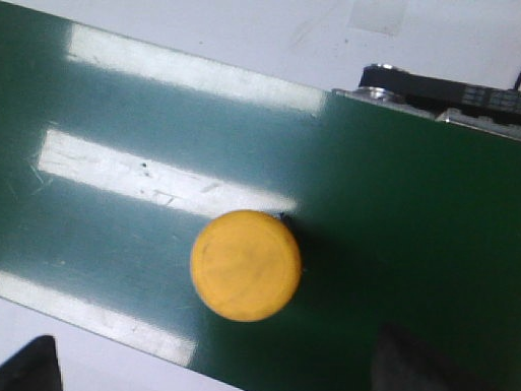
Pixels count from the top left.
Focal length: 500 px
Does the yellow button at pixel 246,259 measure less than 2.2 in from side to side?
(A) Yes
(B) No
A
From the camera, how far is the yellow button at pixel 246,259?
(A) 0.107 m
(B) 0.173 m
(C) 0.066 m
B
